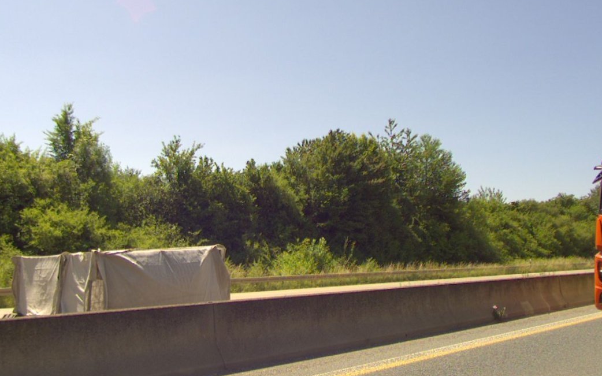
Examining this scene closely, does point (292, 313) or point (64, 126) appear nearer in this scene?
point (292, 313)

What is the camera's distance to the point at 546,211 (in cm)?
8076

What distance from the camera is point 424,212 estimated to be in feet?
207

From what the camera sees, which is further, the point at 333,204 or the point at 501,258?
the point at 501,258

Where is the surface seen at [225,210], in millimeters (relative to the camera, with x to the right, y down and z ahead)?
(-5500, 1563, 41312)

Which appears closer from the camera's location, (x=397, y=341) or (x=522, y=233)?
(x=397, y=341)

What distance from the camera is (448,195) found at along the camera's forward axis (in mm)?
63972

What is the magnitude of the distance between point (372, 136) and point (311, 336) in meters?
48.3

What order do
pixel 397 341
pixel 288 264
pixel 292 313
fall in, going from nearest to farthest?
pixel 292 313, pixel 397 341, pixel 288 264

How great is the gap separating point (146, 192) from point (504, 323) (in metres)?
28.8

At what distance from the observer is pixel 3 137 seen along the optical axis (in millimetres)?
31653

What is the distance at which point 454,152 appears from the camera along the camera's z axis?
64227 mm

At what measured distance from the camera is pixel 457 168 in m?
61.6

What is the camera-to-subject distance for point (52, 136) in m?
34.7

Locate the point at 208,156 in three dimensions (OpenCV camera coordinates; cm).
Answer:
(-664, -218, 4084)

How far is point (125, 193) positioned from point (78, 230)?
7710 millimetres

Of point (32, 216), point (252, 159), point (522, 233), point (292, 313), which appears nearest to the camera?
point (292, 313)

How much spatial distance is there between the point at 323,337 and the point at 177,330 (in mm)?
2599

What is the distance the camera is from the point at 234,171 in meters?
45.0

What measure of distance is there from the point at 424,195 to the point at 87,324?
5764cm

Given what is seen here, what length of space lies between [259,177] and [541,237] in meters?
46.1

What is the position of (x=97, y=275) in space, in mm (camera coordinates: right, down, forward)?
(-3091, 1261, 8324)

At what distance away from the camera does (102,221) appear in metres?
30.0
